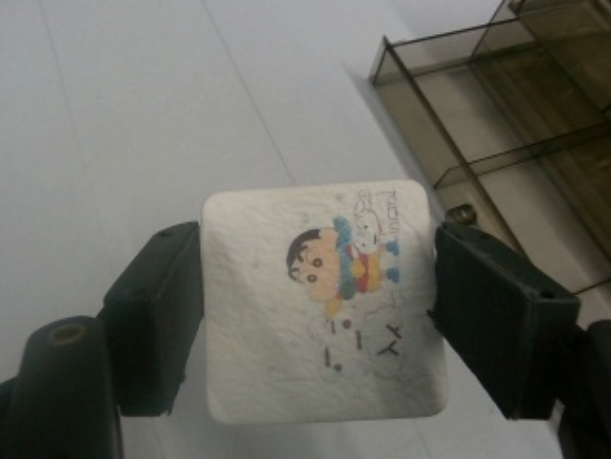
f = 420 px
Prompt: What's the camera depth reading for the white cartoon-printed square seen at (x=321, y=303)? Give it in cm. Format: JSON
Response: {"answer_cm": 8.6}

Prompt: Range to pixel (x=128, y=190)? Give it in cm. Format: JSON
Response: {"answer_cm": 18.8}

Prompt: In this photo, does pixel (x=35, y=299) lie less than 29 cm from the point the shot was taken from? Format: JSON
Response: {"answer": true}

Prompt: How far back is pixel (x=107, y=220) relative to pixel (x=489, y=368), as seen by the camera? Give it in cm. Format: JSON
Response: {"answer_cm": 10.5}

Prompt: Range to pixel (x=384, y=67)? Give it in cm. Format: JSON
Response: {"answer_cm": 22.3}

